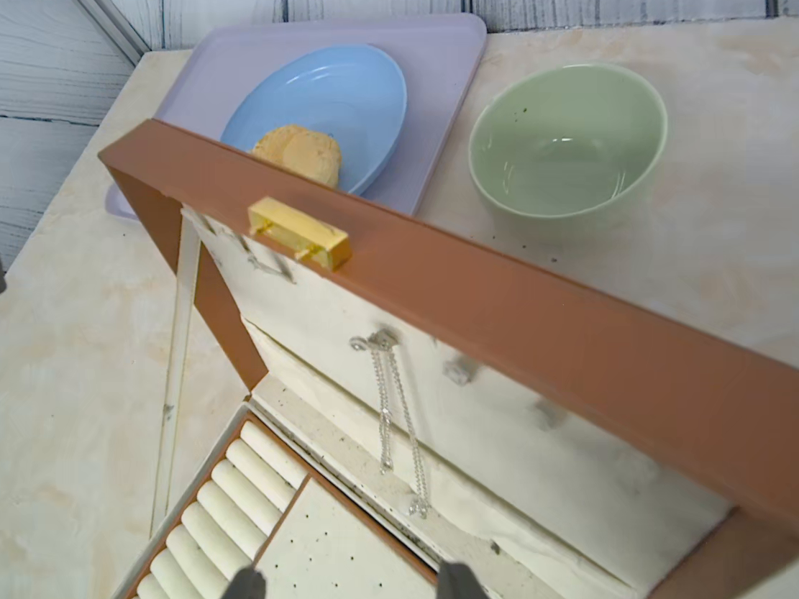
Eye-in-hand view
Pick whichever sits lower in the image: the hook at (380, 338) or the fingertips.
The fingertips are lower in the image.
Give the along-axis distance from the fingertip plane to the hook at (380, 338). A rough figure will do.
Estimated 8 centimeters.
